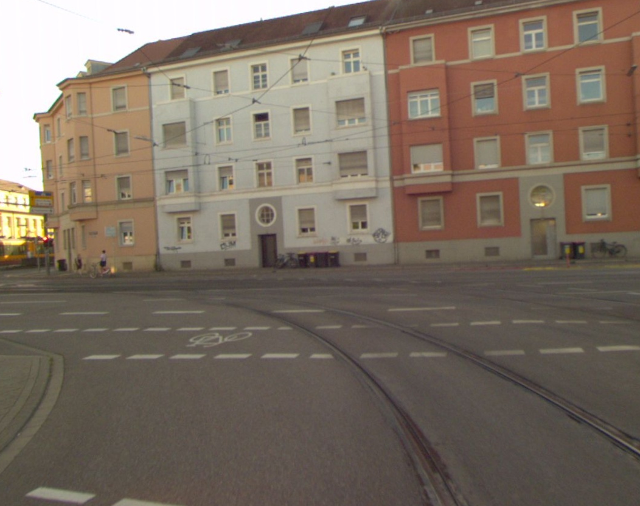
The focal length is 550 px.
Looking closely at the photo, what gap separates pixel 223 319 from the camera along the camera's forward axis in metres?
12.9

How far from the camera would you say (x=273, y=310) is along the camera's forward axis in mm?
14109

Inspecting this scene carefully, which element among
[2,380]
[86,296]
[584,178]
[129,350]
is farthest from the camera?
[584,178]

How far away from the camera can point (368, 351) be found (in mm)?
8357

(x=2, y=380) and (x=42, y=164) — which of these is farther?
(x=42, y=164)

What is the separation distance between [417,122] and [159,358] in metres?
27.9

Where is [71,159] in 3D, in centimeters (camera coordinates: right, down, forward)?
(-1934, -736, 4534)

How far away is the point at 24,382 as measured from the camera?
7832 millimetres

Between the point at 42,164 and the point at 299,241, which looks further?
the point at 42,164

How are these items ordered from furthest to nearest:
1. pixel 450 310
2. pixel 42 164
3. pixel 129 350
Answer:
pixel 42 164 > pixel 450 310 > pixel 129 350

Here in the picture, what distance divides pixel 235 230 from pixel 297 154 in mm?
7125

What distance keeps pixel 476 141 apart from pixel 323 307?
2261 cm

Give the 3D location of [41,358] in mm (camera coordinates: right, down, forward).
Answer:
(-4556, 1733, 9596)

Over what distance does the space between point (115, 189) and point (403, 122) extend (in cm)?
2287

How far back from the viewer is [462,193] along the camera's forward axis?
109 feet

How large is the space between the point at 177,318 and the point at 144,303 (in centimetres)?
490

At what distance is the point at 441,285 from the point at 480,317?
7.63m

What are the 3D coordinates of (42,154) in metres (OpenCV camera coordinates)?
(-26.12, -9.38, 55.03)

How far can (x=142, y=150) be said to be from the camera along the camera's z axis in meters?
42.4

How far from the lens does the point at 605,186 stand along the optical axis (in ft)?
99.4

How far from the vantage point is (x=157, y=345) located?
1002 cm

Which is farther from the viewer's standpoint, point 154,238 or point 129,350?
point 154,238

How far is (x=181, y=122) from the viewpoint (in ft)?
132
